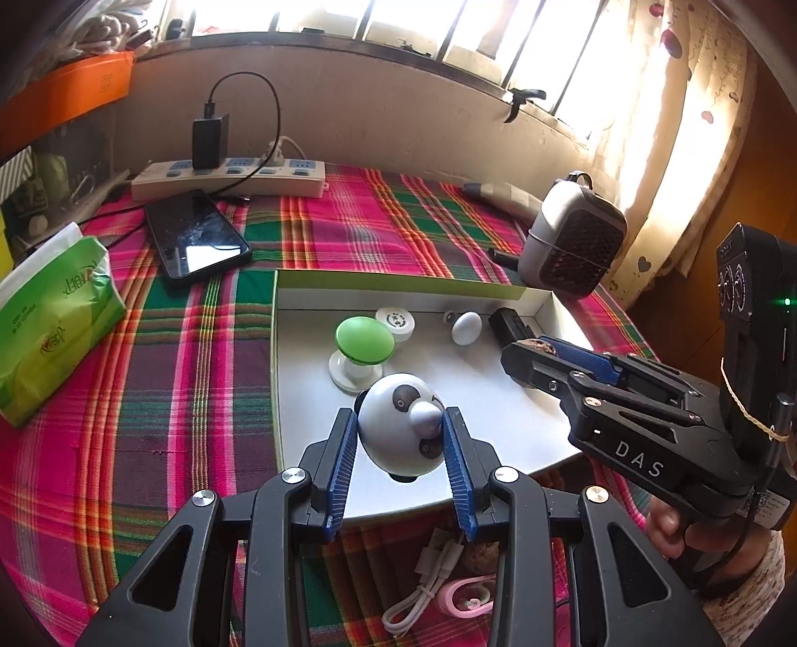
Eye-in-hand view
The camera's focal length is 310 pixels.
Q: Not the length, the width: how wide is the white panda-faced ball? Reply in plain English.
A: My estimate is 3.6 cm.
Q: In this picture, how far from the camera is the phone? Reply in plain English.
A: It's 21.3 cm away.
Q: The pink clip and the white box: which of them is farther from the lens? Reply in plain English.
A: My answer is the white box.
